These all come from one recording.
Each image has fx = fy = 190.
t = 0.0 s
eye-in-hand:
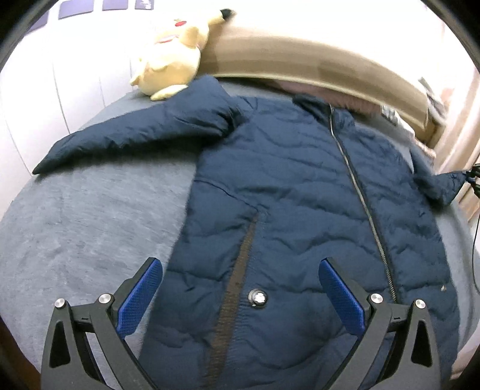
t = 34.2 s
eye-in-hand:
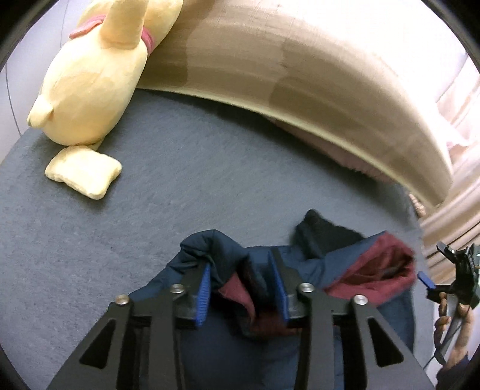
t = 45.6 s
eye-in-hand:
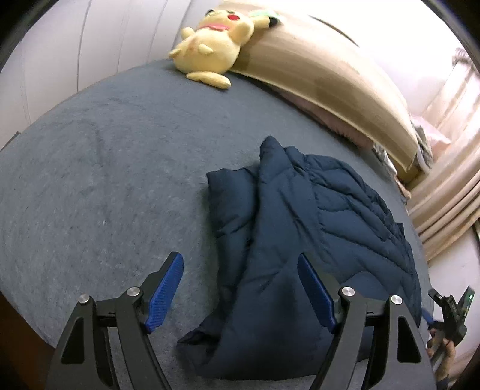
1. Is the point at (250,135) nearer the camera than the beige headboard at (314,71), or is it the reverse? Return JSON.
{"answer": "point at (250,135)"}
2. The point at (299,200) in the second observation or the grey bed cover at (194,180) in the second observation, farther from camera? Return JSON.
{"answer": "point at (299,200) in the second observation"}
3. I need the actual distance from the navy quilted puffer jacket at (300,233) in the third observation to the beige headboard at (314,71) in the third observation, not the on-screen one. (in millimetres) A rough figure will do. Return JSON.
{"answer_mm": 599}
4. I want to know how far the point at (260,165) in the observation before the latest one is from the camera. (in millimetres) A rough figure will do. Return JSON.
{"answer_mm": 299}
